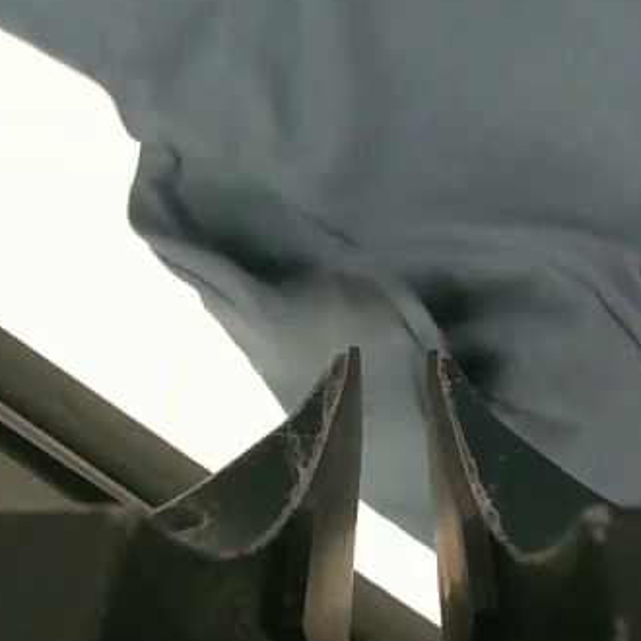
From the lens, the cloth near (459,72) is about 8.6 in away.
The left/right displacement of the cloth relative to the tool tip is 0.8 in right.
